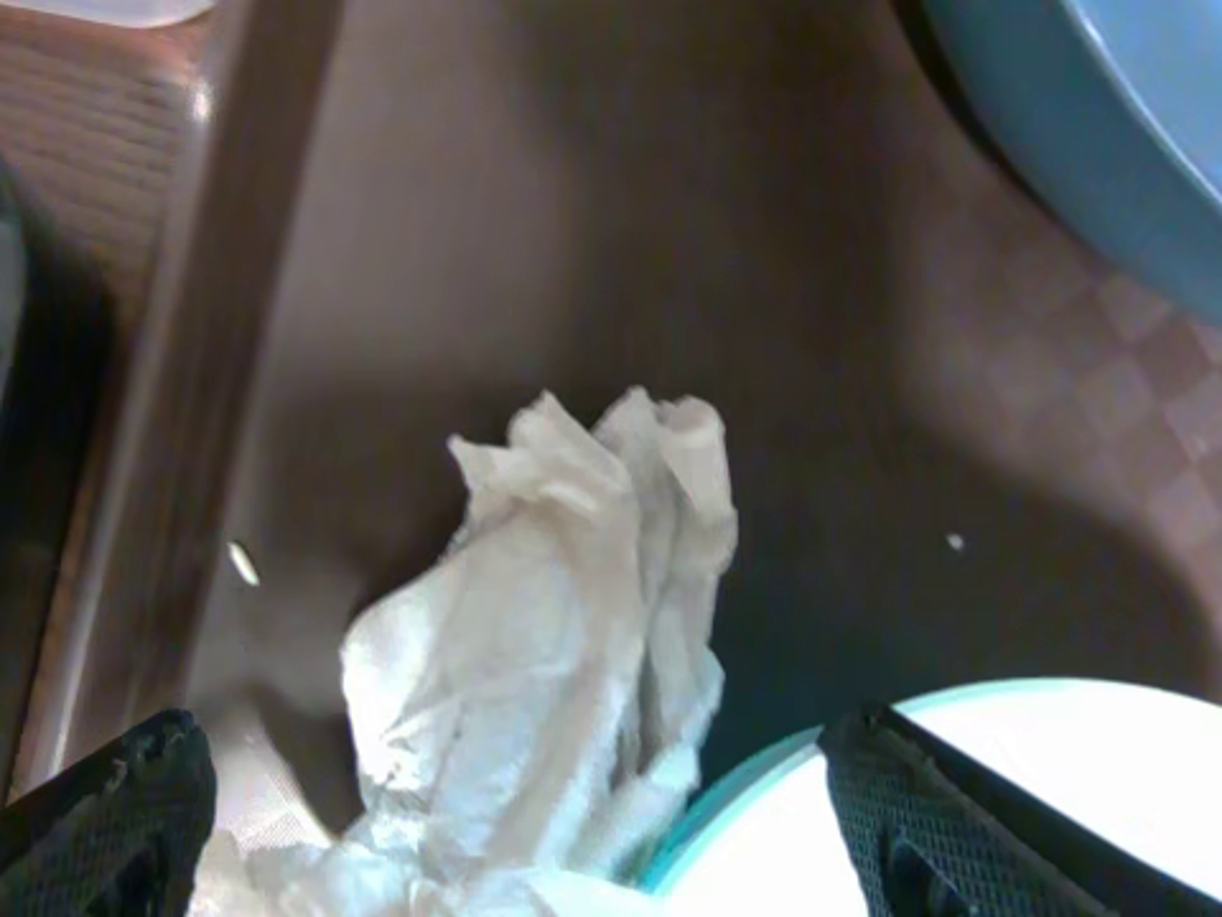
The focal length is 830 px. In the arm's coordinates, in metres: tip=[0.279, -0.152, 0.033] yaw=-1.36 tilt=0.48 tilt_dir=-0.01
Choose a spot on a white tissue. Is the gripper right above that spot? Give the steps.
White tissue: at (535, 678)
Where the gripper would land: (486, 689)
Error right in the picture ≈ 0.007 m
Error up in the picture ≈ 0.001 m
Picture right, in the arm's axes = (cos(yaw), sin(yaw)) = (cos(-1.36), sin(-1.36)) = (0.209, -0.978)
Picture up, in the arm's axes = (-sin(yaw), cos(yaw)) = (0.978, 0.209)
Move = error right × picture right + error up × picture up = 0.007 × (0.209, -0.978) + 0.001 × (0.978, 0.209) = (0.002, -0.007) m
Goal = tip + move = (0.279, -0.152) + (0.002, -0.007) = (0.281, -0.159) m
Length of the move = √(0.002² + (-0.007)²) = 0.007 m
Lined up (within 0.02 m)? 0.007 < 0.02, so yes
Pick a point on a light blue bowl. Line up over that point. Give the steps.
Light blue bowl: at (1060, 59)
Where the gripper would land: (486, 689)
Error right in the picture ≈ 0.067 m
Error up in the picture ≈ 0.084 m
Picture right, in the arm's axes = (cos(yaw), sin(yaw)) = (cos(-1.36), sin(-1.36)) = (0.209, -0.978)
Picture up, in the arm's axes = (-sin(yaw), cos(yaw)) = (0.978, 0.209)
Move = error right × picture right + error up × picture up = 0.067 × (0.209, -0.978) + 0.084 × (0.978, 0.209) = (0.096, -0.048) m
Goal = tip + move = (0.279, -0.152) + (0.096, -0.048) = (0.375, -0.200) m
Length of the move = √(0.096² + (-0.048)²) = 0.107 m
Already lined up (within 0.02 m)? 0.107 ≥ 0.02, so no
